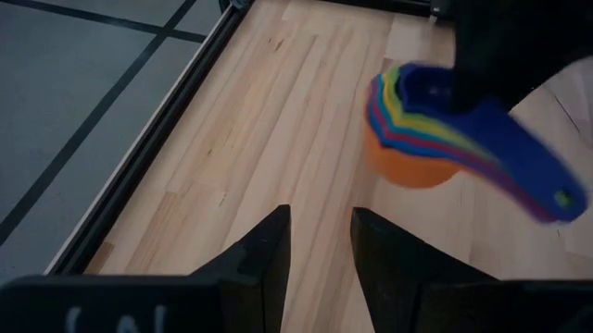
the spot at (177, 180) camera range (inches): 14.5
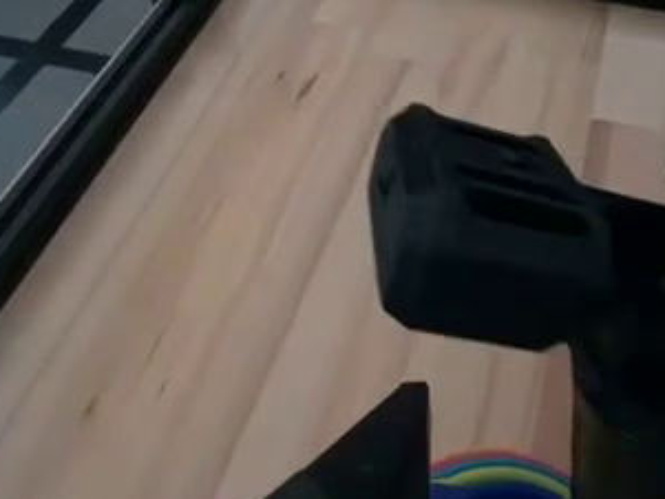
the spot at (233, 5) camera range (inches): 19.4
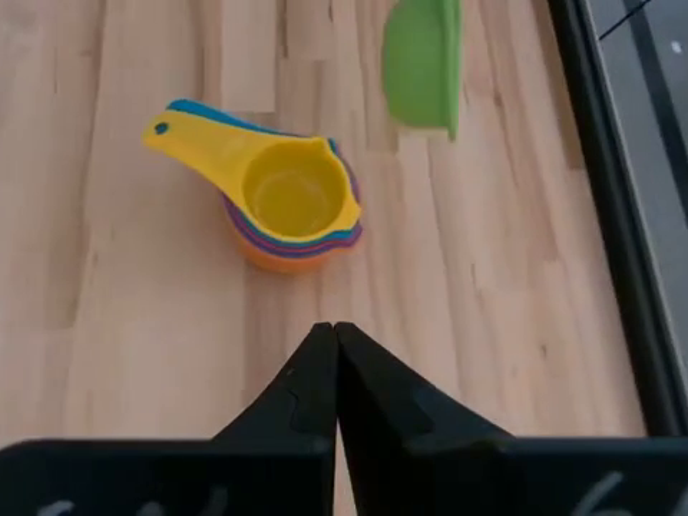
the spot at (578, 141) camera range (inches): 16.2
